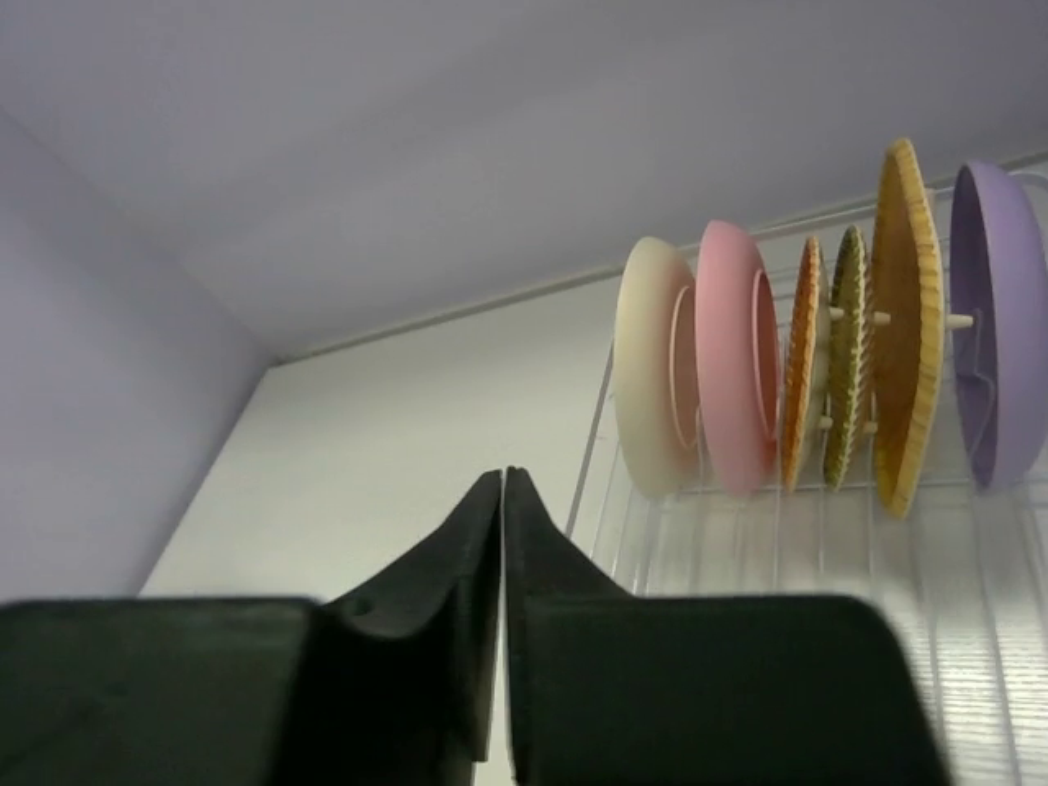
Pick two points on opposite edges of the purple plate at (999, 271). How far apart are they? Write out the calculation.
Physical size: about 16.2 cm
Edge pixels: (998, 169), (998, 485)
Size in the image = 485 - 169 = 316 px
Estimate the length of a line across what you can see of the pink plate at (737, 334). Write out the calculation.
Physical size: about 17.2 cm
Edge pixels: (733, 224), (742, 494)
Size in the image = sqrt((742 - 733)^2 + (494 - 224)^2) = 270 px
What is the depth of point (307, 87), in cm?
70.3
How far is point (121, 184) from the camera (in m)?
0.864
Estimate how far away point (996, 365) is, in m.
0.297
